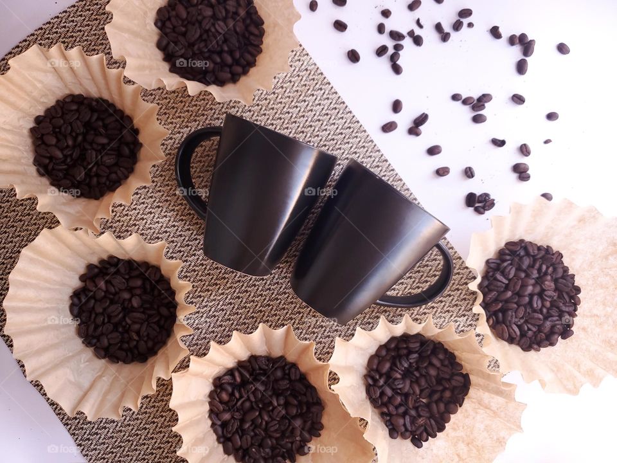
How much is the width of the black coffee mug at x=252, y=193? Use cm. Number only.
10.0
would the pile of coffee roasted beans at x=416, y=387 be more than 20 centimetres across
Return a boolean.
false
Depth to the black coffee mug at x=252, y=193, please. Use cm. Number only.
47.9
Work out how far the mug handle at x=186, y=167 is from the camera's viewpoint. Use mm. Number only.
519
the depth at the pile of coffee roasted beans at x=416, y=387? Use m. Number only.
0.532
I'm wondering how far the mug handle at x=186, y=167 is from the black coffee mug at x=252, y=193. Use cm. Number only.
7.2
